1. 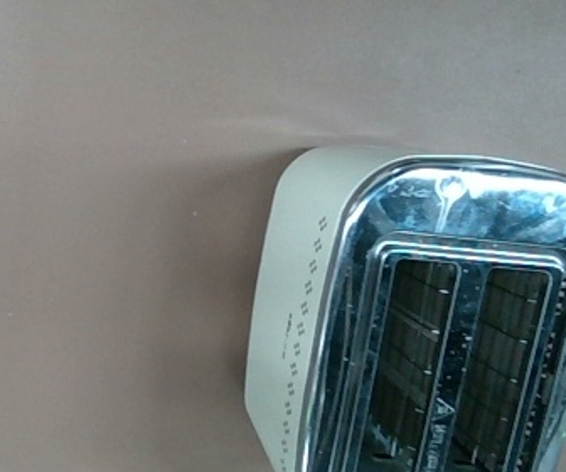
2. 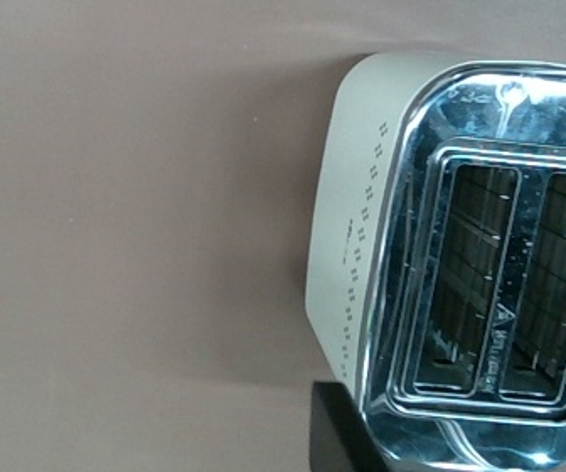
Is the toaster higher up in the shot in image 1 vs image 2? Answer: no
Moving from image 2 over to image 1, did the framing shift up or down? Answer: up
